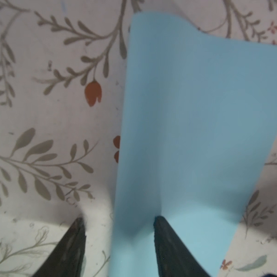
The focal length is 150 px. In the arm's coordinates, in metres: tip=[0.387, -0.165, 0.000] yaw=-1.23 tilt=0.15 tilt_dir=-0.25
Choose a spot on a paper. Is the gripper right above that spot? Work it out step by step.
Paper: pixel (200, 131)
Going straight down, the gripper lands at: (119, 221)
Gap right in the picture ≈ 0.044 m
Gap up in the picture ≈ 0.053 m
Picture right, in the arm's axes = (cos(yaw), sin(yaw)) = (cos(-1.23), sin(-1.23)) = (0.334, -0.942)
Picture up, in the arm's axes = (-sin(yaw), cos(yaw)) = (0.942, 0.334)
Move = gap right × picture right + gap up × picture up = 0.044 × (0.334, -0.942) + 0.053 × (0.942, 0.334) = (0.065, -0.024) m
Target = tip + move = (0.387, -0.165) + (0.065, -0.024) = (0.452, -0.189) m
Length of the move = √(0.065² + (-0.024)²) = 0.069 m
Lined up (within 0.02 m)? 0.069 ≥ 0.02, so no
